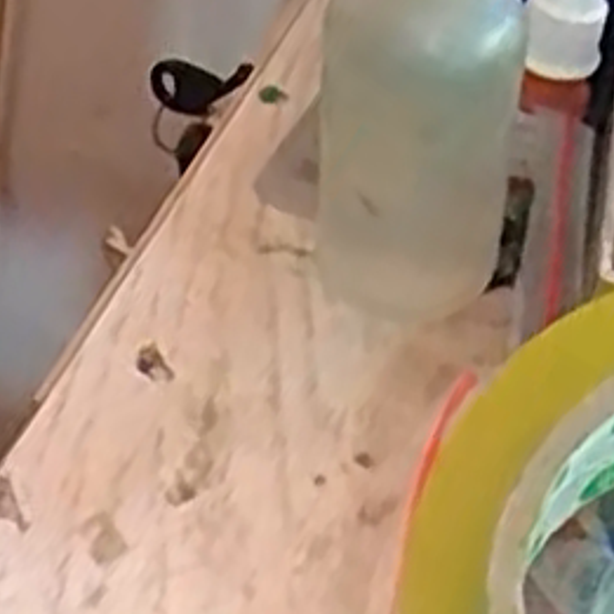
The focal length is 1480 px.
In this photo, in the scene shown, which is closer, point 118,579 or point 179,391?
point 118,579

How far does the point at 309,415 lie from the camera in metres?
0.270

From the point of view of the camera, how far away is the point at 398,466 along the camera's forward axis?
26.2 cm

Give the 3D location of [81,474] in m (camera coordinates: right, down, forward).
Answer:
(-0.038, 0.028, 0.255)

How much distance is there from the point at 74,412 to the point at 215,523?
3.5cm

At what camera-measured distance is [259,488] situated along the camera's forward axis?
256 mm

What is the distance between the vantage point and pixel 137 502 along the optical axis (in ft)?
0.823

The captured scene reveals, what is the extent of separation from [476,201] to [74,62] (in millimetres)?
433

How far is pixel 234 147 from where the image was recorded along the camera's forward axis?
1.084ft

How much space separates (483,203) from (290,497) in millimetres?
70

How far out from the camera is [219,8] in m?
0.638

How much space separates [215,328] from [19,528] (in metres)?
0.059

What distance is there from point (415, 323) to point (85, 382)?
2.57 inches

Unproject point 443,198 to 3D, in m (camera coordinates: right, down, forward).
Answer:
(0.026, -0.021, 0.285)

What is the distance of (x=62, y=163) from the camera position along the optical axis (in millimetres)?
721

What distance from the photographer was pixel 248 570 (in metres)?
0.242

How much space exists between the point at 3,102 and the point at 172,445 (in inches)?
19.01

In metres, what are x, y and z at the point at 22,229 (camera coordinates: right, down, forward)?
(-0.144, -0.039, 0.754)

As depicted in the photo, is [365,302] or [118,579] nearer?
[118,579]

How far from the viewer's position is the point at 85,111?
698mm
